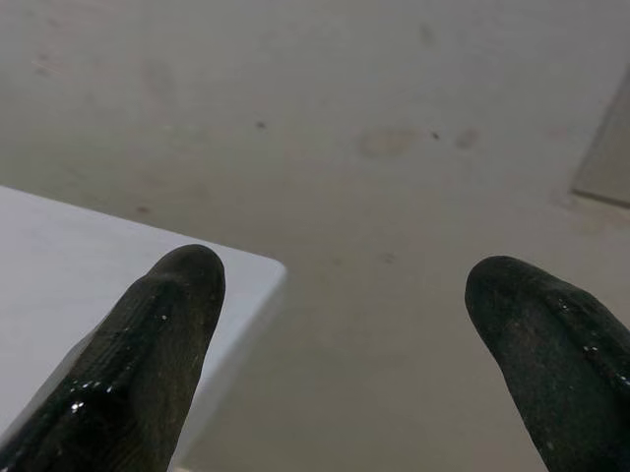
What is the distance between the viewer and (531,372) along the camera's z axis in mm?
78

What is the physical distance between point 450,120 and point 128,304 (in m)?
0.511

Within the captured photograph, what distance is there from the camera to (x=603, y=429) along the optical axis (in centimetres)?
6.1

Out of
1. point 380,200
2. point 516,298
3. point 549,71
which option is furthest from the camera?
point 380,200

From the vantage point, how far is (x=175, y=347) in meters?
0.071

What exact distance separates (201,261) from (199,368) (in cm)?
2.4

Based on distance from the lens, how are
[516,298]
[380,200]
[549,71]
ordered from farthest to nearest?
1. [380,200]
2. [549,71]
3. [516,298]

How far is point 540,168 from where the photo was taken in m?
0.511

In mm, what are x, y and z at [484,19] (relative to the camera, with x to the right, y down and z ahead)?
(194, -249, 464)

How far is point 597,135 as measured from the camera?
0.484 metres

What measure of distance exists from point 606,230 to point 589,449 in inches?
22.40

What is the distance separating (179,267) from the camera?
0.283 ft

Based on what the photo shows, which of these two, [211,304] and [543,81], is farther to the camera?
[543,81]

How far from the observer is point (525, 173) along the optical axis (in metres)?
0.518

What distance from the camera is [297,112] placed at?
0.547 meters

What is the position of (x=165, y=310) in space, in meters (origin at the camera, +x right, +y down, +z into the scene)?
(-0.026, 0.013, 0.069)

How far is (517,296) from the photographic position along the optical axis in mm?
82

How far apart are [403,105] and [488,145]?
0.121 m

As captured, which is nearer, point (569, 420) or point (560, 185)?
point (569, 420)

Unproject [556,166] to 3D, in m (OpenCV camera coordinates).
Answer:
(0.303, -0.085, 0.506)

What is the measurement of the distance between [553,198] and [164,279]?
56.0 cm

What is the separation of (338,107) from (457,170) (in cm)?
17.9
